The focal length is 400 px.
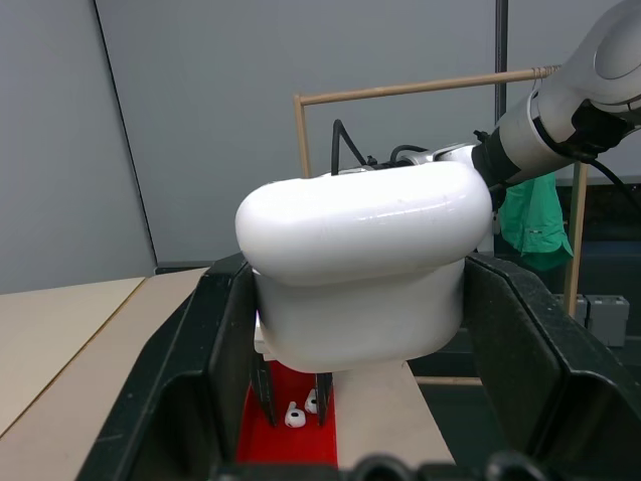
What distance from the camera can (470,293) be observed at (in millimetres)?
92

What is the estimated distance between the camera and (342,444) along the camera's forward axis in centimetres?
30.8

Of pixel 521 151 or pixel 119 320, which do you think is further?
pixel 119 320

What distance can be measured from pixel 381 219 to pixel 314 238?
0.044 feet

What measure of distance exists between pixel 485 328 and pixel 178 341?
61 mm

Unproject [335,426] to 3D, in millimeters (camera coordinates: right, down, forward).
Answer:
(13, 154, 328)

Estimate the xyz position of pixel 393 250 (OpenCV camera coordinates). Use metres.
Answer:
(0.014, 0.002, 0.078)

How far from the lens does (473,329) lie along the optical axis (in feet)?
0.294

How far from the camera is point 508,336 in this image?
0.235 feet

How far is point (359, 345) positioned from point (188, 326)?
0.041 metres

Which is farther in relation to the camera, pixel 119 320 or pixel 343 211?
pixel 119 320

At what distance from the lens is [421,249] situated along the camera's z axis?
0.257 ft

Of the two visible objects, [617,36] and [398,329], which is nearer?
[398,329]

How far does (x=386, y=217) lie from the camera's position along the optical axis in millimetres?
77

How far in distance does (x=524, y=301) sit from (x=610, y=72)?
0.260m

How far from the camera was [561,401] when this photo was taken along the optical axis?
60mm

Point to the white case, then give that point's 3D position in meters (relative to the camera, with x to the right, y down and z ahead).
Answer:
(361, 261), at (0.008, 0.004, 0.079)

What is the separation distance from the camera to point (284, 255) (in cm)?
7.7
